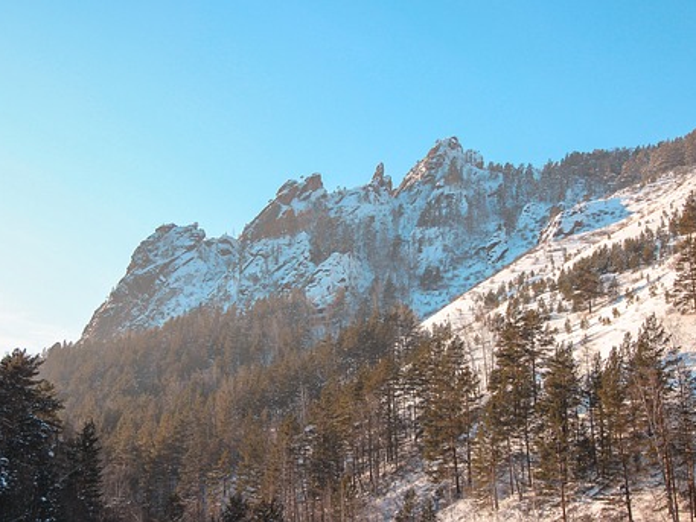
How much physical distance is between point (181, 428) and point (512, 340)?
42.3m

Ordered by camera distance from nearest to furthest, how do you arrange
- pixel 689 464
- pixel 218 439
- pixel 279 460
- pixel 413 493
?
pixel 689 464 < pixel 413 493 < pixel 279 460 < pixel 218 439

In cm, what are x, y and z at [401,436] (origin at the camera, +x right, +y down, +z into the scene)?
(614, 2058, 7080)

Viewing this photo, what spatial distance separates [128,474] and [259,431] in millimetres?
16660

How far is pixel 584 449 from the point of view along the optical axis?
152ft

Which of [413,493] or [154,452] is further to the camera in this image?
[154,452]

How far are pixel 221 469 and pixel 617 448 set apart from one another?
139 feet

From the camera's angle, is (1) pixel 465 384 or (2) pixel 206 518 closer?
(1) pixel 465 384

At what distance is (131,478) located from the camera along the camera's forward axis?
70421 mm

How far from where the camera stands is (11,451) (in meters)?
44.2

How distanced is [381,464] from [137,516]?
26.7 m

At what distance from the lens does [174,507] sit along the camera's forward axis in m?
49.3

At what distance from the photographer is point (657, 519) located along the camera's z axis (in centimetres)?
4028

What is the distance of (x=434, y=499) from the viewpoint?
180ft

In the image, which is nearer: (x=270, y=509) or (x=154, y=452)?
(x=270, y=509)

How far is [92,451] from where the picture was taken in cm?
4702

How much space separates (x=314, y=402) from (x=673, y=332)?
135ft

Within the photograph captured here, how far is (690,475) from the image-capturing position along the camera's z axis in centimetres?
3997

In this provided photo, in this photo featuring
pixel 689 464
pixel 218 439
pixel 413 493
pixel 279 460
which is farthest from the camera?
pixel 218 439

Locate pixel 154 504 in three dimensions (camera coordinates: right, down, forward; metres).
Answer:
(-22.89, 28.82, 68.71)

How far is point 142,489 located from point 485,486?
135 ft

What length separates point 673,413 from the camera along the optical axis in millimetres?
44016

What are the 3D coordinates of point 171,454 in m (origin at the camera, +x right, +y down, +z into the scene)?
(-21.47, 23.48, 70.72)
